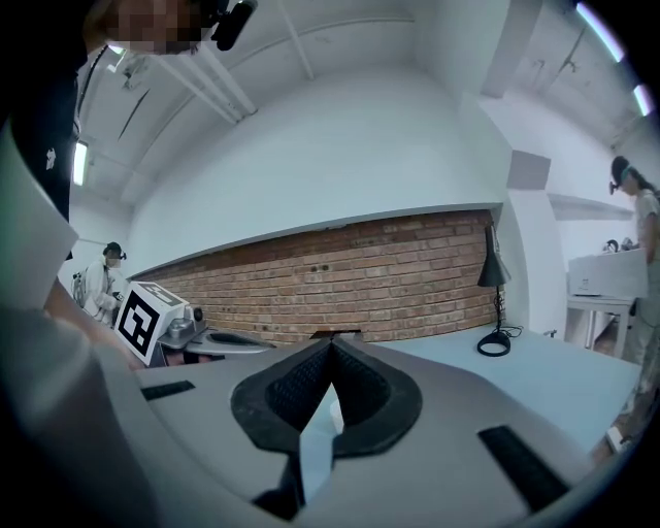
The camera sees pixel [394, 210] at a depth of 71.6 cm.
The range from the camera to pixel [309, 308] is 90.1 cm.
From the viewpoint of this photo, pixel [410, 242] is 80.7 cm away.
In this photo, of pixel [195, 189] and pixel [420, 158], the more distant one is pixel [195, 189].
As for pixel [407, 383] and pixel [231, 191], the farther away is pixel [231, 191].
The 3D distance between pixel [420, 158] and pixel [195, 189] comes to 186.7 cm.
